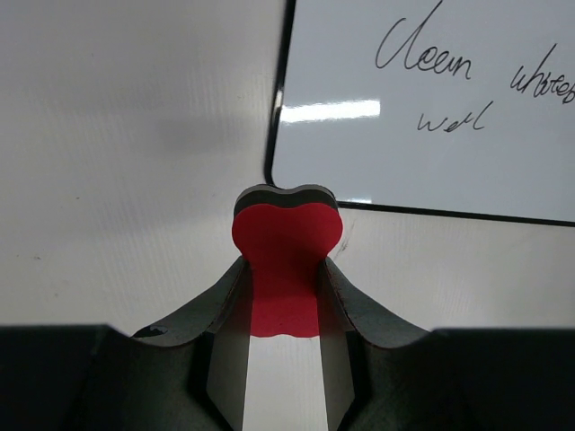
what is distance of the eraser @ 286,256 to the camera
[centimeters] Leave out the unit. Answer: 13.5
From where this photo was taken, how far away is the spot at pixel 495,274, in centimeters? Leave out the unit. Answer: 33.0
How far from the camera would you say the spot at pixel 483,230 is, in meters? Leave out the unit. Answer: 0.311
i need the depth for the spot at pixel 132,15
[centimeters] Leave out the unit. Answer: 21.5
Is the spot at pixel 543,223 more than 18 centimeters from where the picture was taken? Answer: yes
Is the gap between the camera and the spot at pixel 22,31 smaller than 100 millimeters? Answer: no
